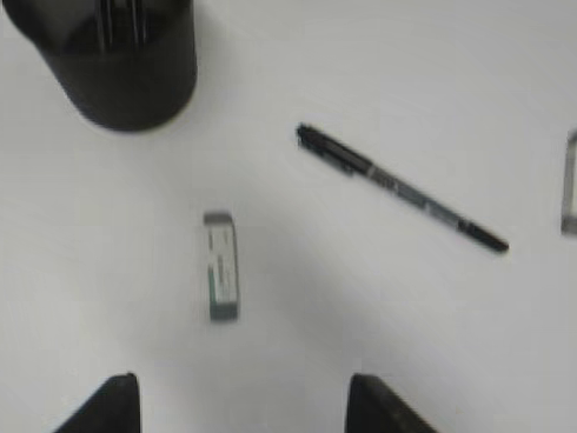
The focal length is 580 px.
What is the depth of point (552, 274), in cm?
32.5
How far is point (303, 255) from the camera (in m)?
0.33
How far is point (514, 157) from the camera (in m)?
0.34
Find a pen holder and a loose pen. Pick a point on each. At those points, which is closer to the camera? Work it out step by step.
Pen holder: pixel (128, 60), depth ~ 29.0 cm
Loose pen: pixel (400, 187), depth ~ 33.3 cm
Compare the depths: 29.0 < 33.3
Closer: pen holder
